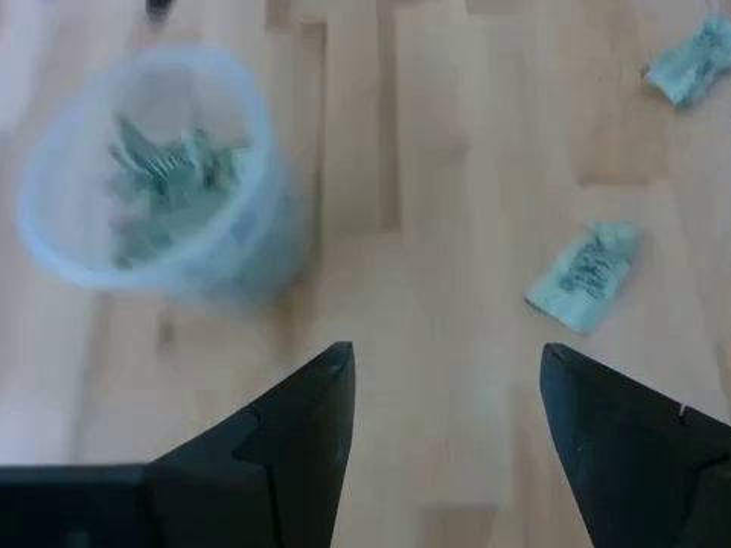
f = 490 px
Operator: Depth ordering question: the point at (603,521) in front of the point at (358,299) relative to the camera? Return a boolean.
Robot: True
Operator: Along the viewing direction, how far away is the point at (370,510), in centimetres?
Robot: 20.8 centimetres.
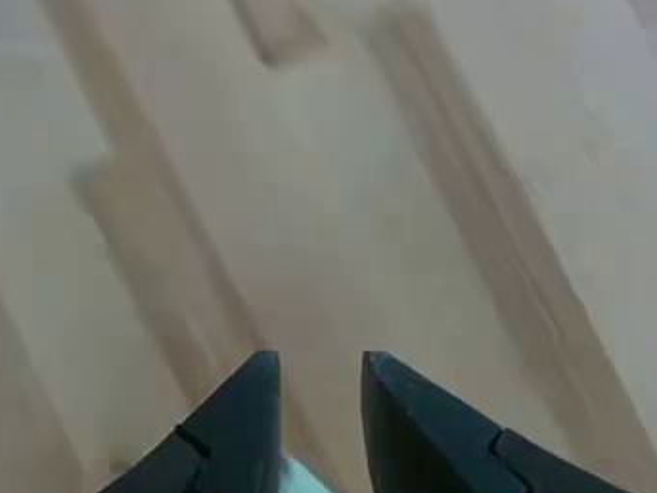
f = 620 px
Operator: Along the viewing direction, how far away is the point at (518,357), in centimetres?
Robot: 15.6 centimetres.
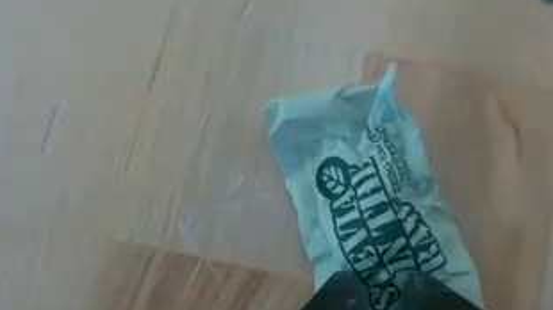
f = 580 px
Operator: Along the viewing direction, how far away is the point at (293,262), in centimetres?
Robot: 11.1 centimetres.
